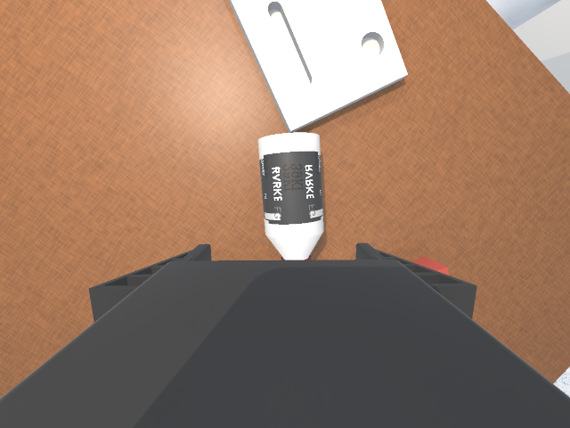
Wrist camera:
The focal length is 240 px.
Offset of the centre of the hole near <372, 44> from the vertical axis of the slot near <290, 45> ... 7.9 centimeters
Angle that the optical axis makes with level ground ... 81°
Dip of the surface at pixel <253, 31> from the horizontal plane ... 0°
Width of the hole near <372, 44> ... 2.3 centimeters
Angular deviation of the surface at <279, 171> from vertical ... 64°
